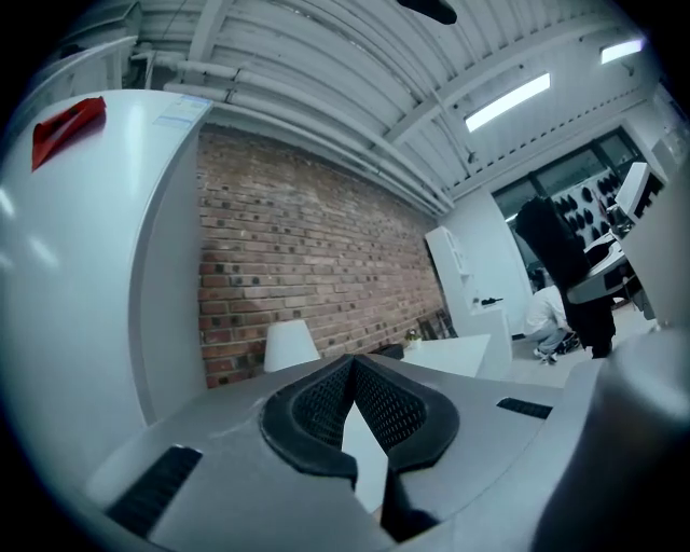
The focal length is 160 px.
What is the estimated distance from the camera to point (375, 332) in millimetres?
1041

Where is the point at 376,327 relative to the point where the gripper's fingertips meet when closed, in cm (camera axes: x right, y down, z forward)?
(18.0, 28.6, 95.0)

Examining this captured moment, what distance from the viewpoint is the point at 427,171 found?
6.624 ft

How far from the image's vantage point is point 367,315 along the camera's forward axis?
40.97 inches

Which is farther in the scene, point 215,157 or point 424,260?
point 424,260

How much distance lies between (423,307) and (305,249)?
1232mm

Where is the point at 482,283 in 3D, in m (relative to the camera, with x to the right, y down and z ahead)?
(2.096, 0.098, 2.147)

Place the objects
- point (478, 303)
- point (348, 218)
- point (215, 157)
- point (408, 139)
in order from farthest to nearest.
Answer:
point (478, 303)
point (408, 139)
point (348, 218)
point (215, 157)

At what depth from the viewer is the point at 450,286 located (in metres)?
1.750

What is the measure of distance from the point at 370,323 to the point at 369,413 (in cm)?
98.2

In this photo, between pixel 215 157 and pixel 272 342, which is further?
pixel 215 157

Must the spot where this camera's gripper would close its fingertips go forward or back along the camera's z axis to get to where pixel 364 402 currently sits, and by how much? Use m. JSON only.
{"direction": "back", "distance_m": 0.021}

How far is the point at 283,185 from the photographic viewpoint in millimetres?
944

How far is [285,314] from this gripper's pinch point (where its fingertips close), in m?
0.706

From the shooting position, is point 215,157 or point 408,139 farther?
point 408,139

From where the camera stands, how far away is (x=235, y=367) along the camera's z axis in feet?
1.744

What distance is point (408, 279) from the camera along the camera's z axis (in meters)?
1.485

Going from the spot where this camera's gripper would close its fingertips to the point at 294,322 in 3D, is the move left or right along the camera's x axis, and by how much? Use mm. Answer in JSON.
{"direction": "left", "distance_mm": 203}

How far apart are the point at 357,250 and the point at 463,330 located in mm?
1565

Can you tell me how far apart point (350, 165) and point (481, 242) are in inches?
89.88

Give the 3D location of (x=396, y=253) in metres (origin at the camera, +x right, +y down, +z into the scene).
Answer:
(0.446, -0.215, 1.494)

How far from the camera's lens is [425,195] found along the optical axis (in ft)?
6.699

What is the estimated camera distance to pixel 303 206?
0.998 meters

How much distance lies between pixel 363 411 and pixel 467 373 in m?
0.703

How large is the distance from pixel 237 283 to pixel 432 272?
2002mm

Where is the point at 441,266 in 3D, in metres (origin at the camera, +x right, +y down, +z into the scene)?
(1.124, -0.120, 1.826)

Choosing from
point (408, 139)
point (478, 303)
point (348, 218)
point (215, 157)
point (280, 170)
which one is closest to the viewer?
point (215, 157)
